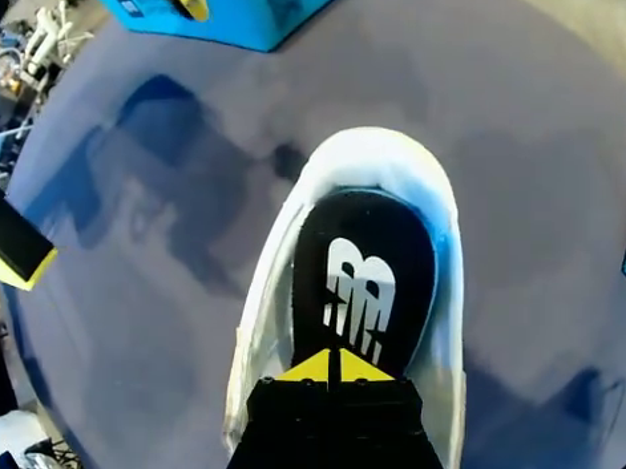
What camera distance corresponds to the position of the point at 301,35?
0.768 ft

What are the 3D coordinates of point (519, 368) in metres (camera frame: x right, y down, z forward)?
(0.154, 0.100, 0.150)

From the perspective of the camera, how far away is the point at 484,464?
0.138 m

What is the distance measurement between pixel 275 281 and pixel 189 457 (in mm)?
228

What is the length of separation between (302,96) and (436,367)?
21.9 cm

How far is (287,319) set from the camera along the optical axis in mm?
120

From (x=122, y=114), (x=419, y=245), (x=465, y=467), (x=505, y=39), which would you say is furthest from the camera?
(x=122, y=114)

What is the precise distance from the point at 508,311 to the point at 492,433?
0.339 ft

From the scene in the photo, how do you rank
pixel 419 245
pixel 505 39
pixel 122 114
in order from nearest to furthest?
pixel 419 245, pixel 505 39, pixel 122 114

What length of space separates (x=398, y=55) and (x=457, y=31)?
8.8 centimetres

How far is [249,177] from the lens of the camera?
0.213 meters

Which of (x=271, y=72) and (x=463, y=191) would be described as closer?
(x=463, y=191)

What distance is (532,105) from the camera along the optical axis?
0.181m

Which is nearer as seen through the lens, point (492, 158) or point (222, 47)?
point (492, 158)

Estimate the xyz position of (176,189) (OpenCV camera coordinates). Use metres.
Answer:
(-0.122, -0.041, 0.225)

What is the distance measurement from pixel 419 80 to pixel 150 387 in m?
0.366

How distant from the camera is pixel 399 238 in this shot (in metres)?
0.094

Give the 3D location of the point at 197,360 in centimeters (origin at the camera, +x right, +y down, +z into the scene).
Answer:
(-9.5, 10.0, 19.6)

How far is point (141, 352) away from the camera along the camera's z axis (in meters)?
0.207

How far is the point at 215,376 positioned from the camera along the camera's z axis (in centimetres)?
19.1

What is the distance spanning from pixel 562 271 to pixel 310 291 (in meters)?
0.202

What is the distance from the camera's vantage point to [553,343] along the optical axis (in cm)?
14.7
